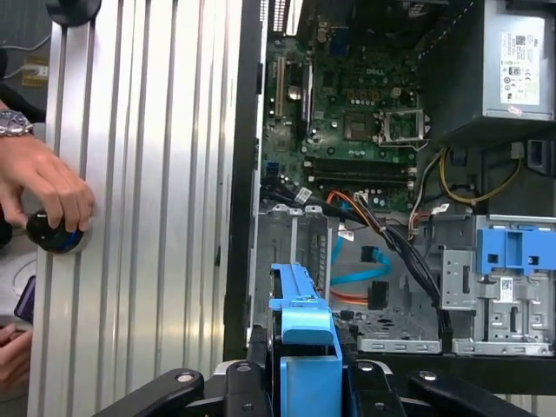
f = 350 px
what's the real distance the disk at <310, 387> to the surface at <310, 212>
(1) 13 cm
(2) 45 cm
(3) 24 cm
(3) 24 cm
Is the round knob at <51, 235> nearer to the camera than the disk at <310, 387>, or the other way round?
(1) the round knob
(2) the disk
(2) the disk
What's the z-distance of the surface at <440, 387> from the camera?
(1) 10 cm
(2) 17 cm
(1) 10 cm
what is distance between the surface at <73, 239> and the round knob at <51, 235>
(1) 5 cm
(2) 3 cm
(2) 3 cm
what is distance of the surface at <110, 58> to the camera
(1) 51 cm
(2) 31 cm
(1) 51 cm
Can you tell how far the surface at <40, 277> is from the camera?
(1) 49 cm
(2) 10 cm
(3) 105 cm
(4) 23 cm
(1) 49 cm
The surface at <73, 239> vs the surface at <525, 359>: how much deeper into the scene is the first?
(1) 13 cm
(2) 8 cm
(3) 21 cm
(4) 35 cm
(1) 13 cm
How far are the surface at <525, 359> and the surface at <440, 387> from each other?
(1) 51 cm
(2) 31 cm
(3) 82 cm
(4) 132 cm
(2) 31 cm
